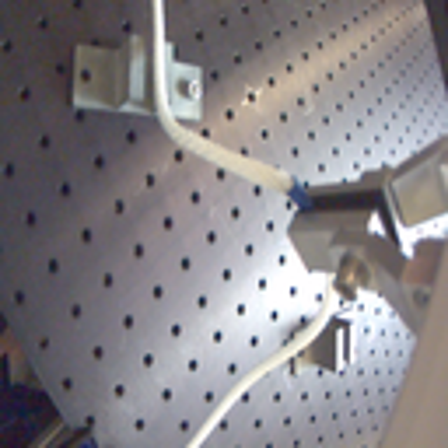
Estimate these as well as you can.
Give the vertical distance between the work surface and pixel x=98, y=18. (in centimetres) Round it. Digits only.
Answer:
0
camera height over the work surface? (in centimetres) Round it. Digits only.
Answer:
22
